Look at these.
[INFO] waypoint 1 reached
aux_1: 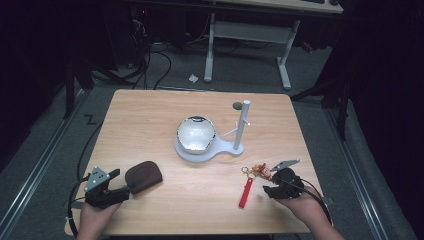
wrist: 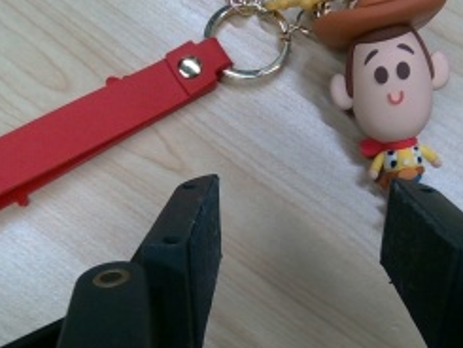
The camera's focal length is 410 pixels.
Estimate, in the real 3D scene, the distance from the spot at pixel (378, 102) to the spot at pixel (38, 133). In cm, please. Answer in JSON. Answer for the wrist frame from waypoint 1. {"estimate_cm": 10.4}
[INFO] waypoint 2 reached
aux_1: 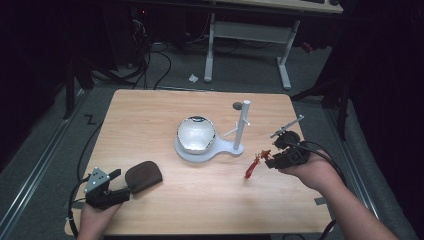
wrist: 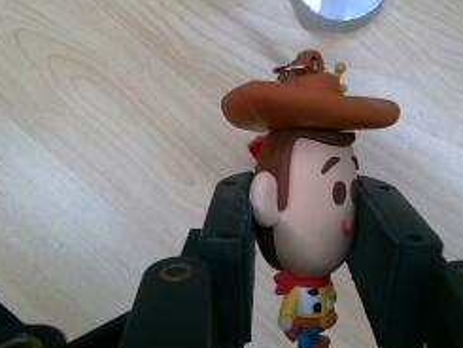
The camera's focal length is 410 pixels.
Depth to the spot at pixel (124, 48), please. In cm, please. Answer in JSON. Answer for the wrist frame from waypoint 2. {"estimate_cm": 27.5}
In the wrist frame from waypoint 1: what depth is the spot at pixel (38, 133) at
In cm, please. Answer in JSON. {"estimate_cm": 13.2}
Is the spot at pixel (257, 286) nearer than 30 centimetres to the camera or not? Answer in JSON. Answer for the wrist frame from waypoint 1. {"estimate": true}
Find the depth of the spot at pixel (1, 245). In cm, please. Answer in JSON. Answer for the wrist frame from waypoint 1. {"estimate_cm": 13.6}
